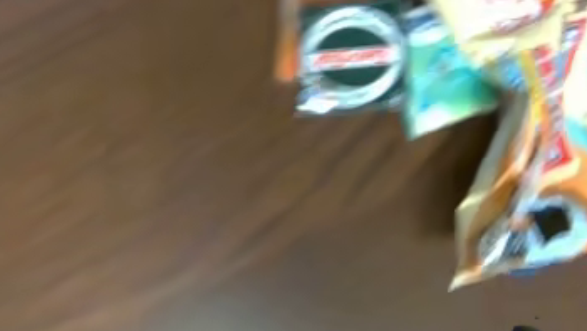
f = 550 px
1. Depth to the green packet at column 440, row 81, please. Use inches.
13.8 inches
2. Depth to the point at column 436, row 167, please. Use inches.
14.8 inches
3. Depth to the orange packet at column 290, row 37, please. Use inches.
14.2 inches
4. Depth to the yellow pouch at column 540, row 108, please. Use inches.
11.9 inches
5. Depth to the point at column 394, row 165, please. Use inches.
14.7 inches
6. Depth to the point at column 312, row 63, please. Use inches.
13.1 inches
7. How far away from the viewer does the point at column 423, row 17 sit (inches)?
13.8 inches
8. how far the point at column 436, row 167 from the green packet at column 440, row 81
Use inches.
2.3 inches
